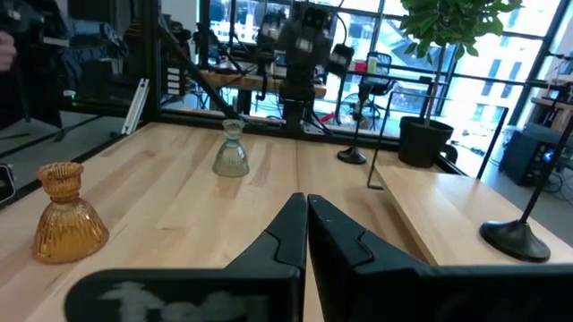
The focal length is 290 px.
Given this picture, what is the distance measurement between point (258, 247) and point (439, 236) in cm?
35.4

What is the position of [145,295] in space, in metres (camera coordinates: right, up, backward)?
(-0.016, -0.016, -0.034)

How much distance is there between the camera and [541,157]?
119.25 inches

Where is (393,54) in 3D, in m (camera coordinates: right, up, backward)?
(1.421, 1.385, -3.766)

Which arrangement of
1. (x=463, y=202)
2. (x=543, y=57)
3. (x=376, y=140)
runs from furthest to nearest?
(x=543, y=57), (x=376, y=140), (x=463, y=202)

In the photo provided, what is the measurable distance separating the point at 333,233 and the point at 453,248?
0.329 metres

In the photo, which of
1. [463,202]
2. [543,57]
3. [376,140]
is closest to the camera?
[463,202]

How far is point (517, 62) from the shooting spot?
3.913 m

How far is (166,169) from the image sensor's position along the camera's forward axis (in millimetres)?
521

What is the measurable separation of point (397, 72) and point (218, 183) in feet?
12.791

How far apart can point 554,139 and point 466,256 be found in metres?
3.826

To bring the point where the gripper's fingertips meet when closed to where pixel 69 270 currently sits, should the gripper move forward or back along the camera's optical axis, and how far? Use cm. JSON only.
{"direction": "forward", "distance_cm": 18.0}

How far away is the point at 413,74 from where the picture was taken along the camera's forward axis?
3.828 m

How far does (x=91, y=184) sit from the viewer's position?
440 millimetres

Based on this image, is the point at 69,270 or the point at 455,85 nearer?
the point at 69,270

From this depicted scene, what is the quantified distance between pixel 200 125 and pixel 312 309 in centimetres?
59.3

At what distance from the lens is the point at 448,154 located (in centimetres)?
76.6

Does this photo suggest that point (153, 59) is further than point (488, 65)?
No

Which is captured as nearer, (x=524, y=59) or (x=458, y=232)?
(x=458, y=232)

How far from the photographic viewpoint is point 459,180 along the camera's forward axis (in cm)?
53.0

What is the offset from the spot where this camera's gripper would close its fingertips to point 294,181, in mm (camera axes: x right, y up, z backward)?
(8, -19, -435)

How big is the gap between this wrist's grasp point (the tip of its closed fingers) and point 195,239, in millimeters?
287

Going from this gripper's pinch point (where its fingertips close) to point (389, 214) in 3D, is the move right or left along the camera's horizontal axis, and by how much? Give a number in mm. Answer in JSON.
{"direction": "right", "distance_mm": 161}

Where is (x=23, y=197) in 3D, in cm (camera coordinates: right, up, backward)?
(-34.9, -4.9, -38.7)

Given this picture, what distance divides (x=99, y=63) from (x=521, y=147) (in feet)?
12.964

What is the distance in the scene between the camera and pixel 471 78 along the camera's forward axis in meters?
3.932

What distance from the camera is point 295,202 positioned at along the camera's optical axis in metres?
0.096
